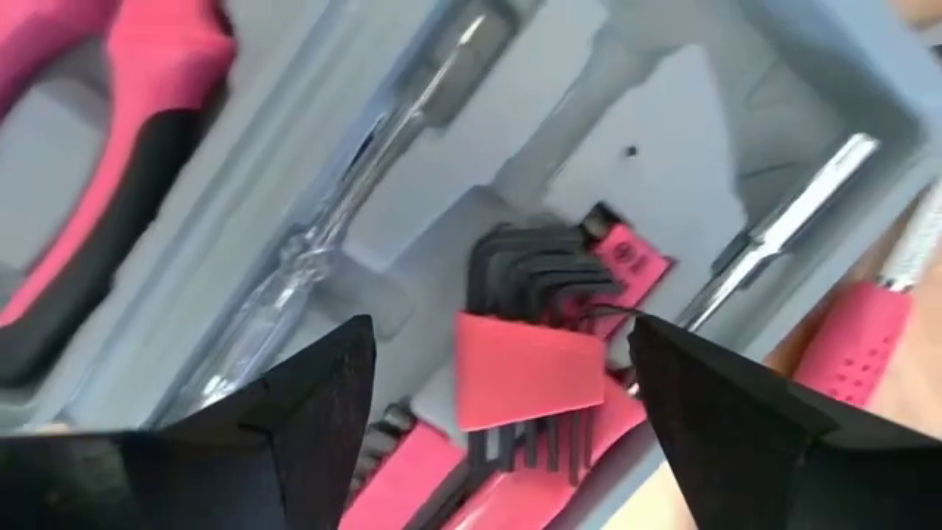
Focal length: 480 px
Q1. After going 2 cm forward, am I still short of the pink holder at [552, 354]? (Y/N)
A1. N

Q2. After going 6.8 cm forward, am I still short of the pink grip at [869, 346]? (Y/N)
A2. N

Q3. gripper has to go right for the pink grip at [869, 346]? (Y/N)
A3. Y

